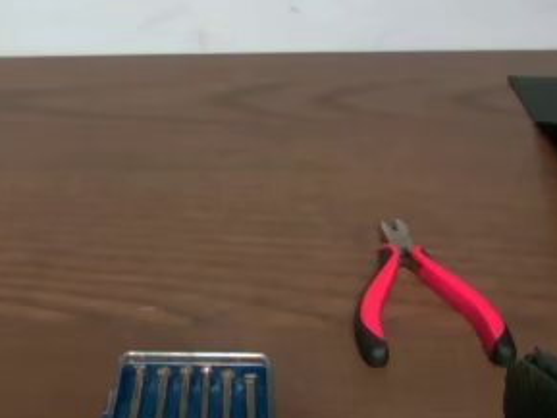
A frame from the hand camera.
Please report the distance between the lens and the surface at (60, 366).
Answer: 11.9 inches, roughly.
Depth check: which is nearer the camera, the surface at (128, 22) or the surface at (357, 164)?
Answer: The surface at (357, 164) is closer to the camera.
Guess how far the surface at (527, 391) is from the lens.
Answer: Approximately 3.8 inches.
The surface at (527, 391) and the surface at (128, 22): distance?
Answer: Just about 22.1 inches.
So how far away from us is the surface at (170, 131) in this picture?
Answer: The camera is 19.1 inches from the surface at (170, 131).
